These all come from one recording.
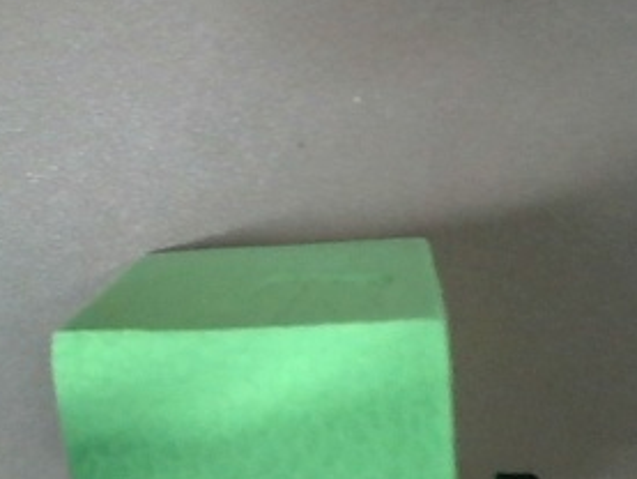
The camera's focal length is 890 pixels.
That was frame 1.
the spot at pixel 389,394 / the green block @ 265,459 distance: 0.8 inches
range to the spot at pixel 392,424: 5.2 inches
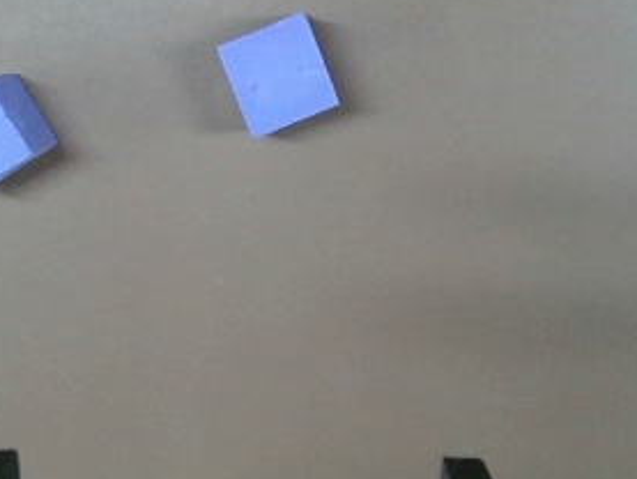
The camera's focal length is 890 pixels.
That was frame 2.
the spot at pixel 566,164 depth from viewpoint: 24.6 inches
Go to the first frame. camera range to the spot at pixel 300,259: 6.8 inches
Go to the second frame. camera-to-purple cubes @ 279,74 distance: 21.6 inches
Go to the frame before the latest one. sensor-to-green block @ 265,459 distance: 5.3 inches
